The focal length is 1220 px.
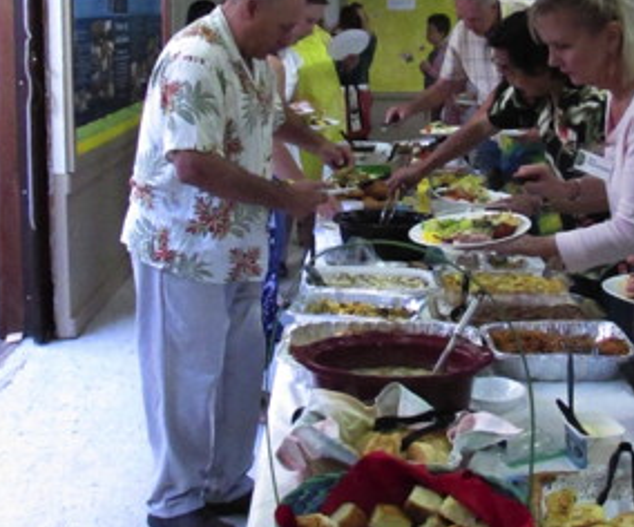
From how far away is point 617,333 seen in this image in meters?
2.23

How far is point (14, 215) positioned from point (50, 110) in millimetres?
429

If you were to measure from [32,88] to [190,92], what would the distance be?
2327 millimetres

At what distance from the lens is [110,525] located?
309cm

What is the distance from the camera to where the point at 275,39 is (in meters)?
2.77

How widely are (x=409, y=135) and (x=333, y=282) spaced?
305 inches

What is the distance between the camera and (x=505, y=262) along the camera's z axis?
117 inches

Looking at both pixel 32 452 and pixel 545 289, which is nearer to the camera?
pixel 545 289

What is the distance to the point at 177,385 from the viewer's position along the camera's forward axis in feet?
9.41

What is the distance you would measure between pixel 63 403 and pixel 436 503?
298 cm

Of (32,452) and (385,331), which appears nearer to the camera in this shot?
(385,331)

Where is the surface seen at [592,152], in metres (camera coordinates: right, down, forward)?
(0.72, -0.29, 3.14)

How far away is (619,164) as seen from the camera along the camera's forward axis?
2.27 metres

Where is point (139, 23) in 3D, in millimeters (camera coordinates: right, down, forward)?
(-933, -1271, 6671)

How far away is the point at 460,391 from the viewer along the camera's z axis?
1.80 metres

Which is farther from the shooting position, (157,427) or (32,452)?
(32,452)

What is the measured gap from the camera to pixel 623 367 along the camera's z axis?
2.19m

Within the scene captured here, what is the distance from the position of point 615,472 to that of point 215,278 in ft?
4.56

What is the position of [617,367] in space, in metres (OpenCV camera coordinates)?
(0.52, 0.18, 2.09)

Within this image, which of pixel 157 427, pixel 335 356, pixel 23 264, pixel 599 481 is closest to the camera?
pixel 599 481

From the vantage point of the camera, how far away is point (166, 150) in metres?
2.65

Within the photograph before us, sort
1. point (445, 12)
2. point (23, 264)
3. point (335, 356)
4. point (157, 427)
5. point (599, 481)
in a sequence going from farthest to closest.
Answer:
point (445, 12), point (23, 264), point (157, 427), point (335, 356), point (599, 481)

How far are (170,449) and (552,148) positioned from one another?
1344mm
